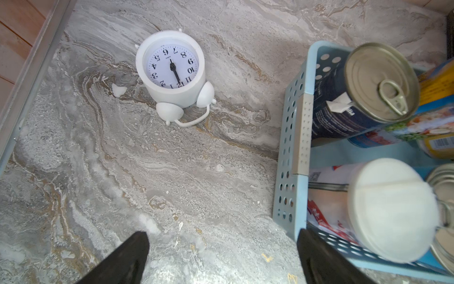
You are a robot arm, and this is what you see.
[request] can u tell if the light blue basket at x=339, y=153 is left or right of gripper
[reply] Measured against the claw, the light blue basket at x=339, y=153 lies right.
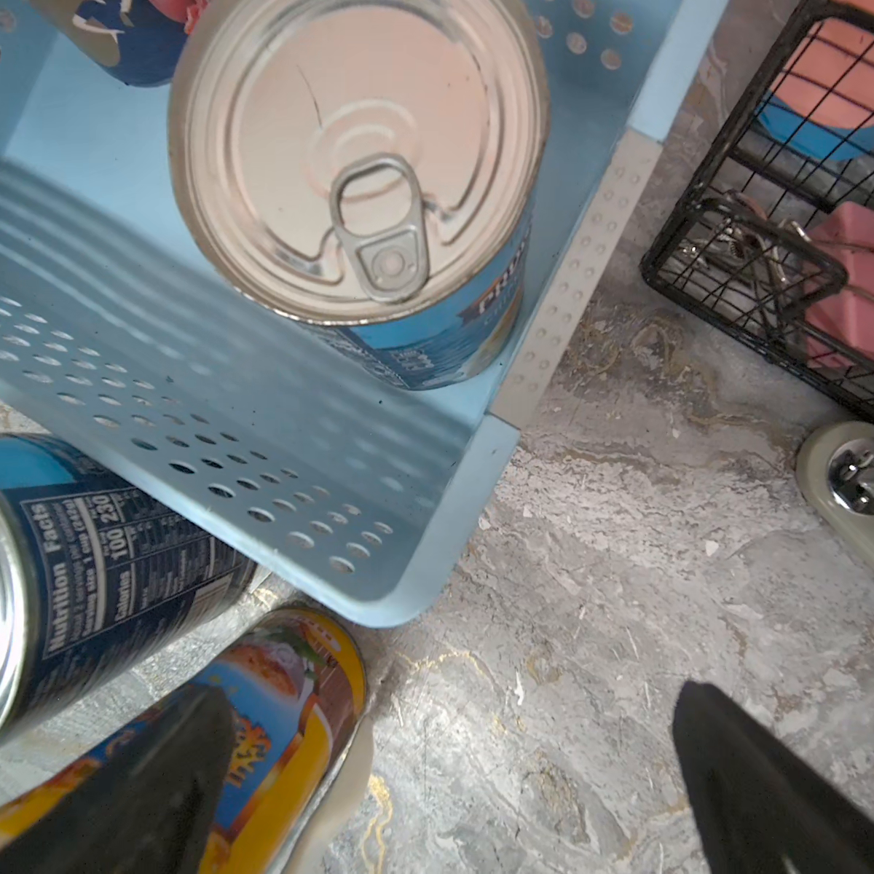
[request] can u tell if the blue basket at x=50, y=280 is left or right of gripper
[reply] Measured against the claw, the blue basket at x=50, y=280 lies left.
